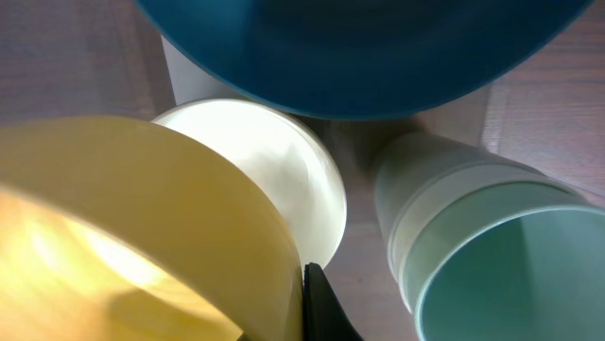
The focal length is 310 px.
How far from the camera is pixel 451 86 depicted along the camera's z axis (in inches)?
5.11

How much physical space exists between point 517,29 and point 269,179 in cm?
15.1

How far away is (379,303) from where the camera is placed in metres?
0.27

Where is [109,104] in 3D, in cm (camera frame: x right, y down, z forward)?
(-12.7, -4.3, 19.9)

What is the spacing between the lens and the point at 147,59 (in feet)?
0.62

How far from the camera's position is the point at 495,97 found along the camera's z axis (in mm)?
205

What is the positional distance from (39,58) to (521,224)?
0.948 ft

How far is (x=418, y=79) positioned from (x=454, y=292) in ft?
0.33

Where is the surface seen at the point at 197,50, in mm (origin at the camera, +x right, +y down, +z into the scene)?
(-44, -49, 126)

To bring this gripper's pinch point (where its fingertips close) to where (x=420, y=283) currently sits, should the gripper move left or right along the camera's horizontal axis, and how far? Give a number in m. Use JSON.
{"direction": "right", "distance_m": 0.042}

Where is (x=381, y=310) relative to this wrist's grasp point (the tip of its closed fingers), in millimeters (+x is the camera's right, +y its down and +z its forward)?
(71, 91, 180)

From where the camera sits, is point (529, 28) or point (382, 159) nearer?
point (529, 28)

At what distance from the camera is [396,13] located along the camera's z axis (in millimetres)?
156

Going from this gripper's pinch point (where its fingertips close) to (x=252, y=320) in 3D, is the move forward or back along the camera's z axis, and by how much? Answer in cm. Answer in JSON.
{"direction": "back", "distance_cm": 3.8}

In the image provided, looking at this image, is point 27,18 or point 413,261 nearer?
point 413,261

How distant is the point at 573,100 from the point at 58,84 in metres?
0.34

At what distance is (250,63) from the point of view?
0.465 feet

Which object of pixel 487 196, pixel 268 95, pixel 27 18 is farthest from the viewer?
pixel 27 18

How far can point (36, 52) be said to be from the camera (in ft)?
0.61

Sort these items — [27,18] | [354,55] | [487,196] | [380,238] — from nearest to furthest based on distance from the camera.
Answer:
[487,196] < [354,55] < [27,18] < [380,238]

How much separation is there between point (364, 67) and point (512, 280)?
12.5cm

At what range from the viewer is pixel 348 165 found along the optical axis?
0.722 feet

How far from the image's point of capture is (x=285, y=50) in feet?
0.51

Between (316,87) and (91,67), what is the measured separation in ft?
0.49

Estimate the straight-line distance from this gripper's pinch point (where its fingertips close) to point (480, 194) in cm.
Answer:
6.9

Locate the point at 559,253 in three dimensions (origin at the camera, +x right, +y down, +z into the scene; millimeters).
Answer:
(113, 36, 134)

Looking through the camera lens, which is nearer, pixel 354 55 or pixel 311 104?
pixel 311 104
